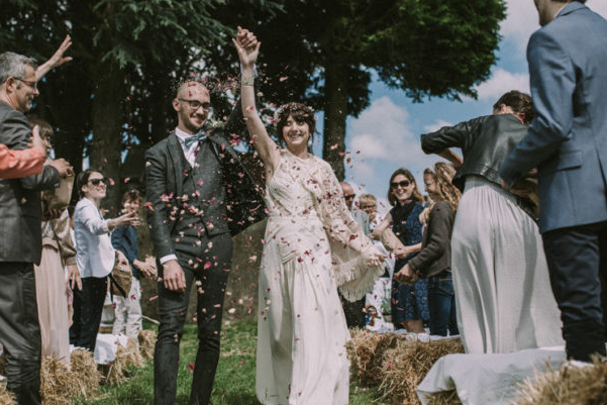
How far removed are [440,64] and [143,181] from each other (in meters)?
9.83

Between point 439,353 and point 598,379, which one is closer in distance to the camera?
point 598,379

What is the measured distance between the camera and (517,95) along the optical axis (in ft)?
16.6

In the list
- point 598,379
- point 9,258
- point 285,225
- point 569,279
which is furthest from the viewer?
point 285,225

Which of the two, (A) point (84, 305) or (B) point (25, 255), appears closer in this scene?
(B) point (25, 255)

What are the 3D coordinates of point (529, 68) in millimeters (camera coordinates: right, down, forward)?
(1184, -705, 3530)

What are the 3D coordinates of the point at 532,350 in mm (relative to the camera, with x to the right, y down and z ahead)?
(1265, 821, 3731)

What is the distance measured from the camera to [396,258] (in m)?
9.34

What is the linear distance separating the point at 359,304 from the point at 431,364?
4.06 metres

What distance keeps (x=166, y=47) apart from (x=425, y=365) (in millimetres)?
10126

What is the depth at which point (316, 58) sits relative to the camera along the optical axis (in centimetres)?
1943

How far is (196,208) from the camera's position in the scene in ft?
15.7

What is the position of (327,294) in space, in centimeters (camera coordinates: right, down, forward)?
(18, 70, 504)

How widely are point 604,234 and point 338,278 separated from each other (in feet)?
8.61

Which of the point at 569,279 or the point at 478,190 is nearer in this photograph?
the point at 569,279

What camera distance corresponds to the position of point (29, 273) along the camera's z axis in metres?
4.33

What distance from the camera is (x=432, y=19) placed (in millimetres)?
18553

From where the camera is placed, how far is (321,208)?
211 inches

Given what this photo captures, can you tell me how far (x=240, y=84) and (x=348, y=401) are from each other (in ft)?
8.71

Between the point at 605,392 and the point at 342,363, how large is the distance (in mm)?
2638

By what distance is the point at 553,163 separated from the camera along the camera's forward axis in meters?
3.43

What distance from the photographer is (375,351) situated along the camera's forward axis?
643 cm

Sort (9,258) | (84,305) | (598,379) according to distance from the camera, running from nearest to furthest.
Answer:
(598,379)
(9,258)
(84,305)
